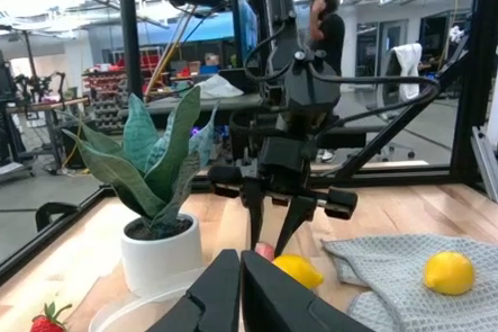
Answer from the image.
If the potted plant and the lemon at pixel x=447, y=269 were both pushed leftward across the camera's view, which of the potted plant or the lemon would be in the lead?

the potted plant

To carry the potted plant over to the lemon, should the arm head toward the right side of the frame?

yes

